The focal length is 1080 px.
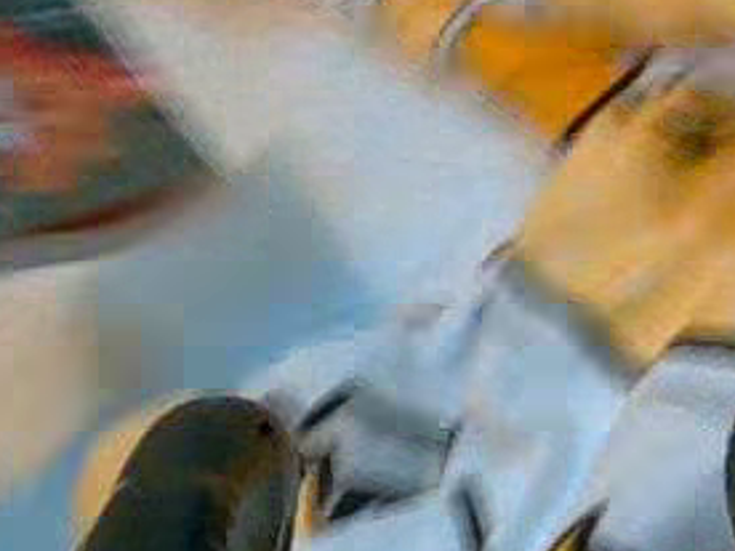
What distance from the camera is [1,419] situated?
0.42 m

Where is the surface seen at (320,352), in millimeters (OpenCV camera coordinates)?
(-14, 25, 345)

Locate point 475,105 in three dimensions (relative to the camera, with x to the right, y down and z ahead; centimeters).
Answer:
(5.2, -7.9, 51.3)

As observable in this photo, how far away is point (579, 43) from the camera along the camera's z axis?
1.485 feet

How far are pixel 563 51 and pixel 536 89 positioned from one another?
19mm

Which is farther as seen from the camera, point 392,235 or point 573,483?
point 392,235

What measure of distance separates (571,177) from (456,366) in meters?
0.08

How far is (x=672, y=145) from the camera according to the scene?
34.6 cm

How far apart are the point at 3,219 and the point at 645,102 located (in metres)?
0.21

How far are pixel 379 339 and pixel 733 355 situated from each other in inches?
5.30

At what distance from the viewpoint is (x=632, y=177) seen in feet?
1.12

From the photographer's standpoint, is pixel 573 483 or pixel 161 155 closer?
pixel 573 483

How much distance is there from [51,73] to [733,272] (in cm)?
24.8

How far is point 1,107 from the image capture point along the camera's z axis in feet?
1.22

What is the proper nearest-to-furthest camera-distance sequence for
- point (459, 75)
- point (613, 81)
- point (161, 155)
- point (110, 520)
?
point (110, 520), point (161, 155), point (613, 81), point (459, 75)

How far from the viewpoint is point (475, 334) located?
336 mm

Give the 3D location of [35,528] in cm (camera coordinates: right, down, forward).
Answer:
(-11.3, 8.7, 37.0)

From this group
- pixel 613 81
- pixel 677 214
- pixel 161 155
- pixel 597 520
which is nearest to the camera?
pixel 597 520

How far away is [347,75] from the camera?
1.969 ft

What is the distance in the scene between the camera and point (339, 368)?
33.9 cm

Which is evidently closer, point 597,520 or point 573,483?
point 597,520

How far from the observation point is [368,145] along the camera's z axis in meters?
0.52

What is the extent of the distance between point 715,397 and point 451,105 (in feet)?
1.02
